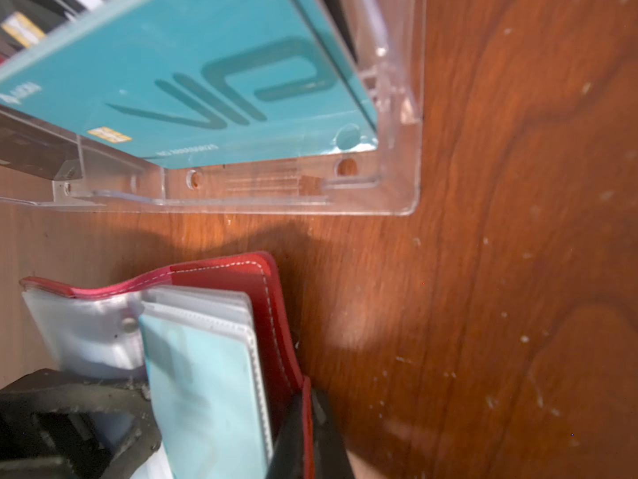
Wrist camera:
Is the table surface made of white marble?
No, the table surface looks like brown wood.

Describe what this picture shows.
A clear plastic tray holding cards and an open card holder with plastic sleeves sit on a table, with dark gripper fingers reaching in at the bottom.

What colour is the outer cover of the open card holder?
The cover of the card holder is red.

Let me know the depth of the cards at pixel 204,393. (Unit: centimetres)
The z-distance from the camera to the cards at pixel 204,393 is 9.5 centimetres.

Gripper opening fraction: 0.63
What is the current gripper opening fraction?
It is 0.63.

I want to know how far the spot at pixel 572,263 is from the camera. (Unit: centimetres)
The spot at pixel 572,263 lies at roughly 6.6 centimetres from the camera.

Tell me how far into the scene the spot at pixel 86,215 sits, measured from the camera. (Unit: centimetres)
In this image, the depth of the spot at pixel 86,215 is roughly 15.4 centimetres.

